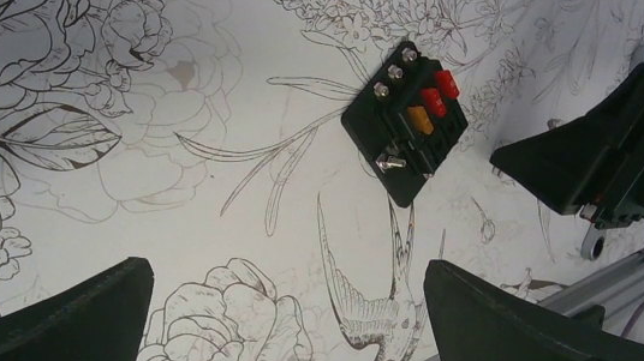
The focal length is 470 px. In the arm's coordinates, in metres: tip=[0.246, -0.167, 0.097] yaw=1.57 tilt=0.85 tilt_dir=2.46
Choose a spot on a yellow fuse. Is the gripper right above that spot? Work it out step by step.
Yellow fuse: pixel (418, 116)
Spot straight below the gripper: (165, 208)
Offset right in the image ≈ 0.143 m
Offset up in the image ≈ 0.039 m
Image right, in the arm's axes = (cos(yaw), sin(yaw)) = (cos(1.57), sin(1.57)) = (0.001, 1.000)
Image up, in the arm's axes = (-sin(yaw), cos(yaw)) = (-1.000, 0.001)
Move = offset right × image right + offset up × image up = 0.143 × (0.001, 1.000) + 0.039 × (-1.000, 0.001) = (-0.039, 0.143) m
New position = tip + move = (0.246, -0.167) + (-0.039, 0.143) = (0.207, -0.024) m
Distance to move = √((-0.039)² + 0.143²) = 0.148 m
Lined up (within 0.02 m)? 0.148 ≥ 0.02, so no
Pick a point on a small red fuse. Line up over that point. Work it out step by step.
Small red fuse: pixel (445, 83)
Spot straight below the gripper: (165, 208)
Offset right in the image ≈ 0.166 m
Offset up in the image ≈ 0.058 m
Image right, in the arm's axes = (cos(yaw), sin(yaw)) = (cos(1.57), sin(1.57)) = (0.001, 1.000)
Image up, in the arm's axes = (-sin(yaw), cos(yaw)) = (-1.000, 0.001)
Move = offset right × image right + offset up × image up = 0.166 × (0.001, 1.000) + 0.058 × (-1.000, 0.001) = (-0.058, 0.166) m
New position = tip + move = (0.246, -0.167) + (-0.058, 0.166) = (0.188, -0.001) m
Distance to move = √((-0.058)² + 0.166²) = 0.176 m
Lined up before moving (within 0.02 m)? 0.176 ≥ 0.02, so no
